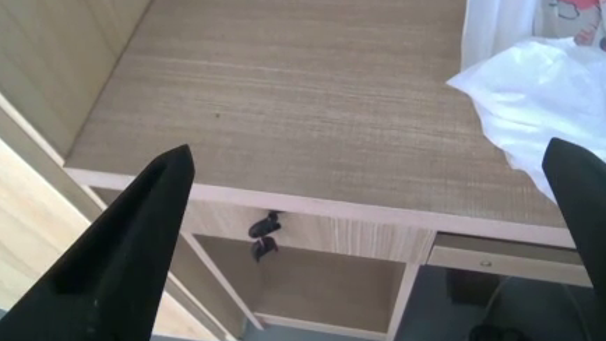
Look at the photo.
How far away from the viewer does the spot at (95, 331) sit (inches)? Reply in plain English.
The distance between the lens and the spot at (95, 331) is 3.1 inches.

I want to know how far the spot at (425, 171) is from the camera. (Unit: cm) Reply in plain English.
The depth of the spot at (425, 171) is 35.3 centimetres.

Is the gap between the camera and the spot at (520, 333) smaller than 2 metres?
yes

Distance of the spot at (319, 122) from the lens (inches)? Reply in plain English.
The spot at (319, 122) lies at roughly 15.2 inches from the camera.

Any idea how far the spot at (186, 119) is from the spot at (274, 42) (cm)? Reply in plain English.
The spot at (186, 119) and the spot at (274, 42) are 11.4 centimetres apart.

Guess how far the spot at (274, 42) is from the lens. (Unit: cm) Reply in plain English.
The spot at (274, 42) has a depth from the camera of 43.9 centimetres.

